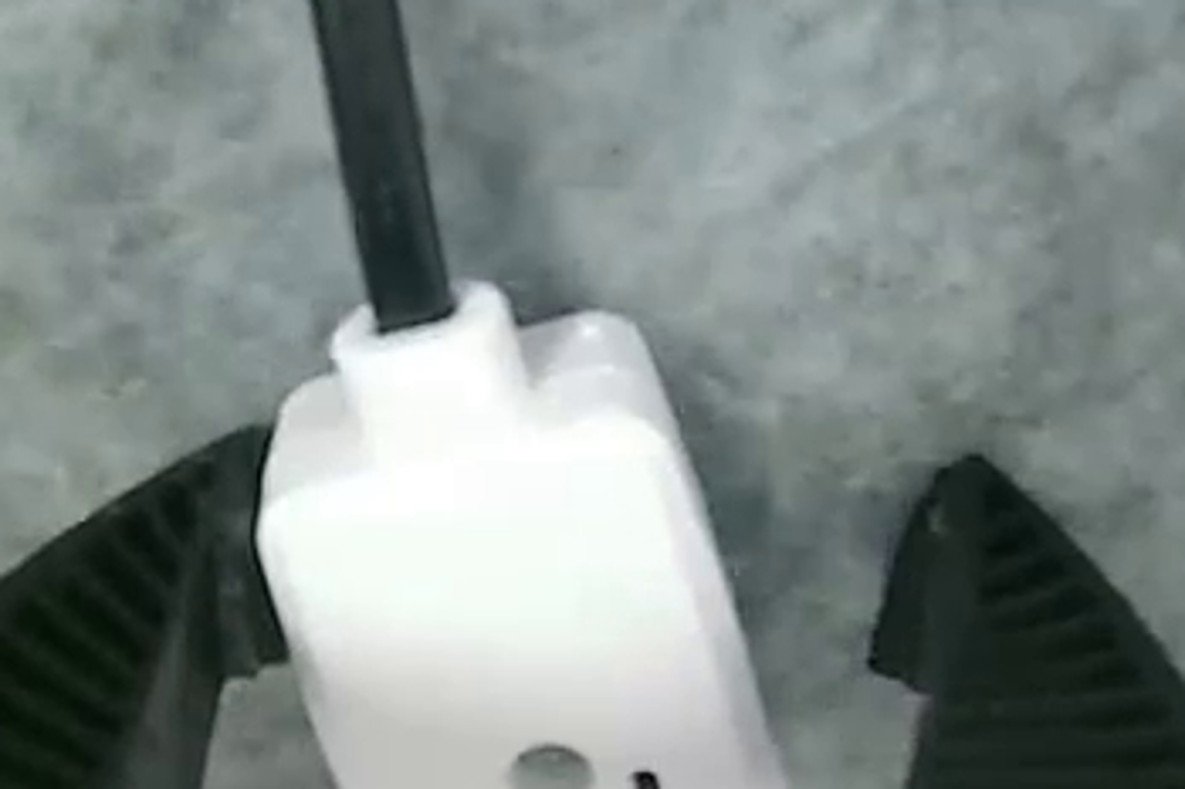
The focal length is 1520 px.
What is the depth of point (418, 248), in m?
0.116
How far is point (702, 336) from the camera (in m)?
0.133
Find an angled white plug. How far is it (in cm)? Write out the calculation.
Position in the image: (485, 550)
Endpoints: (314, 724), (729, 598)
Size in pixels = √((729 − 314)² + (724 − 598)²) = 434 px
Real size ≈ 3.7 cm
Depth = focal length × real size ÷ size in pixels = 1520 × 3.7 ÷ 434 = 13.0 cm
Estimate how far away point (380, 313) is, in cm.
11.9
